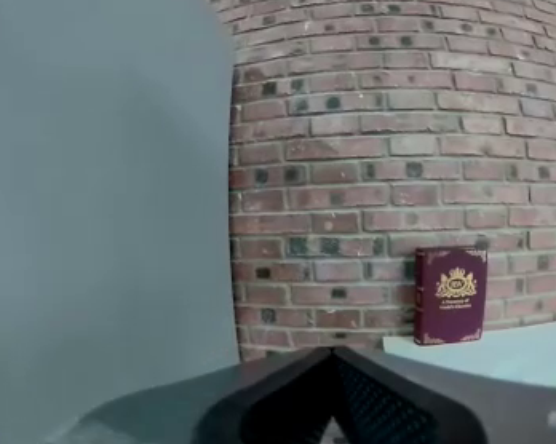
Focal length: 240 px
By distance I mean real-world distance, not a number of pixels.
What is the Euclidean distance between the spot at pixel column 166, row 181 and the spot at pixel column 111, row 131?

roughly 114 millimeters

So is the spot at pixel column 357, row 186 further from the camera than 700 millimeters, would you say?

No.

How far apart are the spot at pixel column 347, row 47 and the spot at pixel column 339, row 126 in real space, point to point?

About 227 millimeters.

